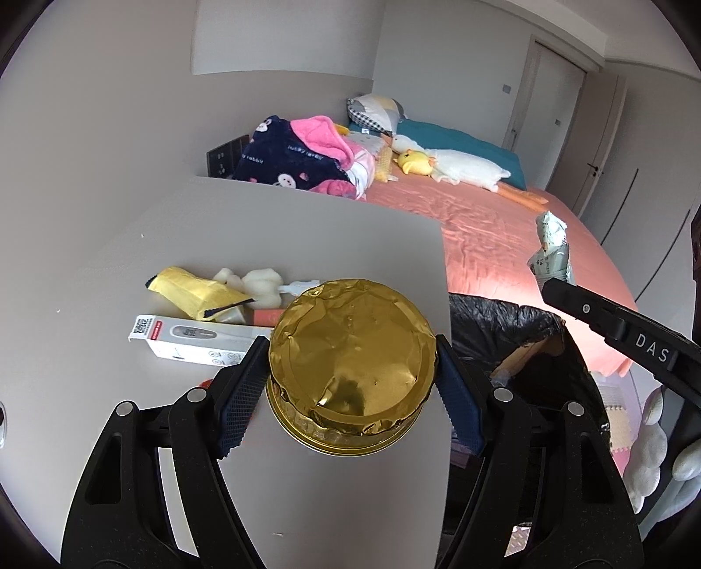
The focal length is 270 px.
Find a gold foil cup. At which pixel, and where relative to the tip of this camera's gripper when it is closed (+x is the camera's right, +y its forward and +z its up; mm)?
[353, 365], offset (1, -38, 4)

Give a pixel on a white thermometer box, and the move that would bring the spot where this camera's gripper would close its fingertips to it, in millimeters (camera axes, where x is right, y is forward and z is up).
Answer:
(193, 341), offset (-128, 57, -16)

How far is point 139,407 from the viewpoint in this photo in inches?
6.10

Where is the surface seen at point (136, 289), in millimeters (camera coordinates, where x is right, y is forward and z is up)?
(-254, 242, -13)

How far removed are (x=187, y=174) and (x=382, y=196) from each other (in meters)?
0.825

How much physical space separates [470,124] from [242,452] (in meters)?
3.177

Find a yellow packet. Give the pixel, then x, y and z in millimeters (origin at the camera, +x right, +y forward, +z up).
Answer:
(196, 291), at (-140, 215, -11)

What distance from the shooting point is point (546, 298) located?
0.477 feet

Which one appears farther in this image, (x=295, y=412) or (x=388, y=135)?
(x=388, y=135)

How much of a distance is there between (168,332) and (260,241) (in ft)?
0.588

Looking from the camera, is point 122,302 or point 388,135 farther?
point 388,135

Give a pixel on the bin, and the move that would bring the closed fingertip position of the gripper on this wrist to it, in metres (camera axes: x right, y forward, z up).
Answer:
[517,333], offset (0.330, 0.330, -0.074)

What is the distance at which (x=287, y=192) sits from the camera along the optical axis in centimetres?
44.0

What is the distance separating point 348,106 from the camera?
61.40 inches

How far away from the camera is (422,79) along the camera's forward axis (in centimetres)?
215.2

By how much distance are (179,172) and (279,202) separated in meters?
0.235

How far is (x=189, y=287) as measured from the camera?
21.9cm

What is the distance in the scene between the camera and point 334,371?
9.1 cm

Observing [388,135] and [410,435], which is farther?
[388,135]

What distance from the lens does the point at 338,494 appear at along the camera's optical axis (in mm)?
145

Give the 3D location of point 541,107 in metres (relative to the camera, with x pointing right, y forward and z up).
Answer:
(2.840, 2.688, 2.584)

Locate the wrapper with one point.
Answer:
[552,249]
